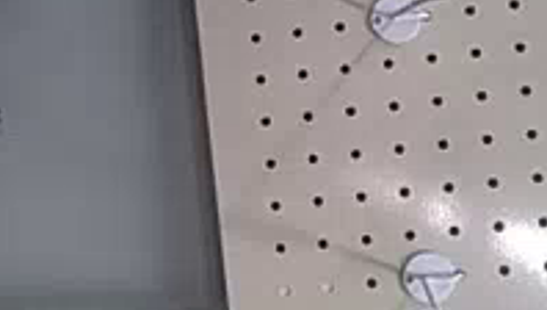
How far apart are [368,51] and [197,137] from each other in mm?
141

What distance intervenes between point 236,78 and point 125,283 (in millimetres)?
182

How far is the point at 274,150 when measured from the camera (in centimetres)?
41.4

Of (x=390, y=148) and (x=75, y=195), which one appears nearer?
(x=390, y=148)

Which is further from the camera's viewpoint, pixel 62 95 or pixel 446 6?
pixel 62 95

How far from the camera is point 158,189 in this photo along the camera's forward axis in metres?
0.455

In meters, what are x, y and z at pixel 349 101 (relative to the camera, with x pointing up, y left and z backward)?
(0.037, -0.050, -0.412)

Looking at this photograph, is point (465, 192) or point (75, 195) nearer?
point (465, 192)

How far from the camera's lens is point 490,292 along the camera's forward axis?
418 millimetres

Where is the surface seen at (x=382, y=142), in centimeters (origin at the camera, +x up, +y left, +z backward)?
(0.9, -7.2, -41.3)

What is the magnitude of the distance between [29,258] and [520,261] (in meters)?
0.355

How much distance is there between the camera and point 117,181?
0.455 metres

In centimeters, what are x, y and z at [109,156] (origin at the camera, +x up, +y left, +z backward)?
(-0.1, 12.7, -45.4)

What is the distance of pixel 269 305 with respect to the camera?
0.419m

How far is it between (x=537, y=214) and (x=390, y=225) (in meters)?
0.095

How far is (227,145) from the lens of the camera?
414mm

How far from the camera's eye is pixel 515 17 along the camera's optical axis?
40.8 cm

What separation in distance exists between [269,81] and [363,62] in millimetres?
65

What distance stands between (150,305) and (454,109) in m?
0.264

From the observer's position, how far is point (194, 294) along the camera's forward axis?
0.460 m

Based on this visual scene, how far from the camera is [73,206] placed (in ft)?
1.500
